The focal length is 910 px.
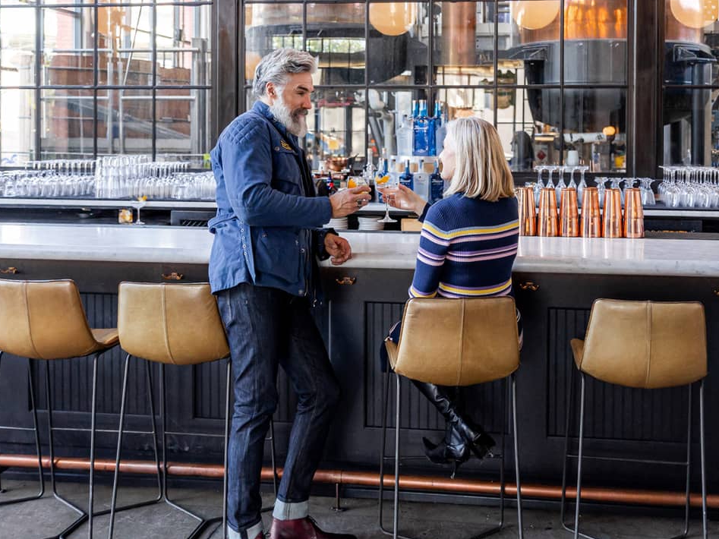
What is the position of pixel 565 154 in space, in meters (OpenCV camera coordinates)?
(1.61, -0.90, 7.05)

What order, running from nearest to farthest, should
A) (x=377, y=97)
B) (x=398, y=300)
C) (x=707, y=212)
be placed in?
(x=398, y=300) → (x=707, y=212) → (x=377, y=97)

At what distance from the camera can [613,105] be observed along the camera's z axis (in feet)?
22.7

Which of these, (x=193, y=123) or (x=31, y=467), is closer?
(x=31, y=467)

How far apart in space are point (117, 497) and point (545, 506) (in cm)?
172

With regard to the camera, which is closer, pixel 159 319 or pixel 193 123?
pixel 159 319

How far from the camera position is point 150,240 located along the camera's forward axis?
3.81 meters

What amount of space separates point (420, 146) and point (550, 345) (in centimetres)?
240

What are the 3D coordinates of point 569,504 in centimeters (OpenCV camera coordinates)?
(82, 92, 352)

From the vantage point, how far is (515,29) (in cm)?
700

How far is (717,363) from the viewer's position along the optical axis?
3.37 meters

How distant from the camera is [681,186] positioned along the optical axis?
20.6ft

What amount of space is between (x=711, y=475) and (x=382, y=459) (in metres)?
1.26

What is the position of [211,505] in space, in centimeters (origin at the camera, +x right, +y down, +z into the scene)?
(-59, 94, 366)

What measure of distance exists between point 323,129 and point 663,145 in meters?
2.72

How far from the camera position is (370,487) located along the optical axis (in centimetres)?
366

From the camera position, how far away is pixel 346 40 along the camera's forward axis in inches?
281

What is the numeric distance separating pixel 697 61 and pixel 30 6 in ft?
17.5

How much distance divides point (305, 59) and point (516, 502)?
184 cm

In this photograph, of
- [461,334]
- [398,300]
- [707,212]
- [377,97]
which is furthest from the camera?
[377,97]

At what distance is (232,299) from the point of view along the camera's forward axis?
9.78 feet

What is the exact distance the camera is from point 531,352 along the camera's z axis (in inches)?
137

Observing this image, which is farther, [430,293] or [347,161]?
[347,161]
